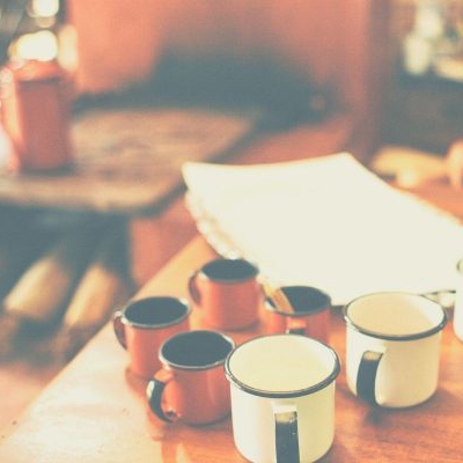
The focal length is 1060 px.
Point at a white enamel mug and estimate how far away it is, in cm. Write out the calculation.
Pixel: (394, 347)
Edge pixels: (392, 408), (395, 293)
Span in pixels = sqrt((395 - 392)^2 + (408 - 293)^2) = 115 px
Actual span ≈ 8.2 cm
Distance = focal length * actual span / span in pixels = 1060 * 8.2 / 115 = 75.6 cm
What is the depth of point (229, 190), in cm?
110.2
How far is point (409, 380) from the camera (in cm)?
75.7
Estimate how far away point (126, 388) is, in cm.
80.1
